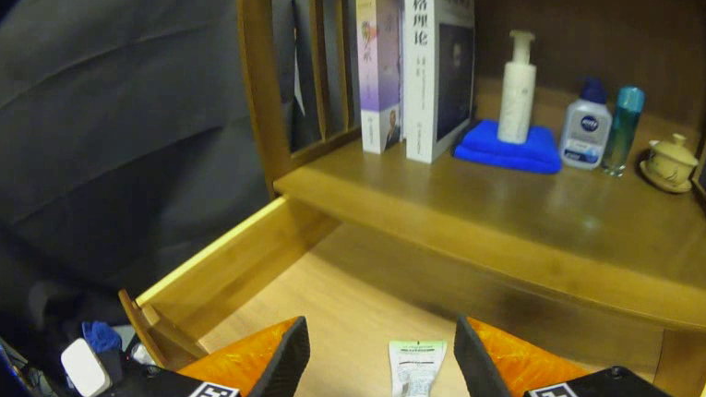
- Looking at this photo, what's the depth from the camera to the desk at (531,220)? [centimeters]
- about 23.9 centimeters
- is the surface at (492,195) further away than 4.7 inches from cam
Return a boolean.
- true
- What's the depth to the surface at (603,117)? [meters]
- about 0.254 meters
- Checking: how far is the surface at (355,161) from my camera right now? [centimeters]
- about 37.7 centimeters
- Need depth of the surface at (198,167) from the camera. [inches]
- about 31.3 inches
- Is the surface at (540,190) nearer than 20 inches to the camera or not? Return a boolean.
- true
